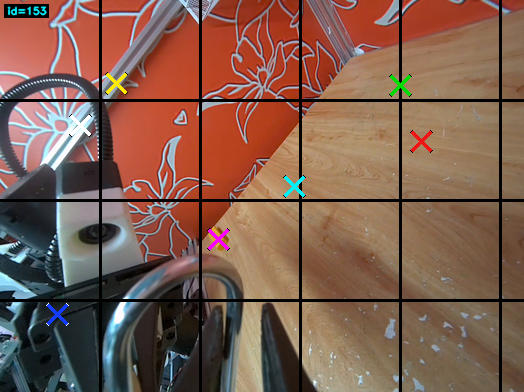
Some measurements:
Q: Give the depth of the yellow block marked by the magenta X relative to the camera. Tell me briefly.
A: That's 0.577 metres.
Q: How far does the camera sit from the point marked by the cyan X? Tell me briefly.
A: Close to 0.510 metres.
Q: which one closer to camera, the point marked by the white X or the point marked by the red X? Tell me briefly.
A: The point marked by the red X sits closer.
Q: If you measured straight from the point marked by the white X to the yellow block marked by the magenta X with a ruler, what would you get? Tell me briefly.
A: It's about 0.425 metres.
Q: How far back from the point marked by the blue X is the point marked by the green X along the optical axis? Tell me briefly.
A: Something like 0.339 metres.
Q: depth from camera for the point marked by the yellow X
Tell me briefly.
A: 0.486 metres, roughly.
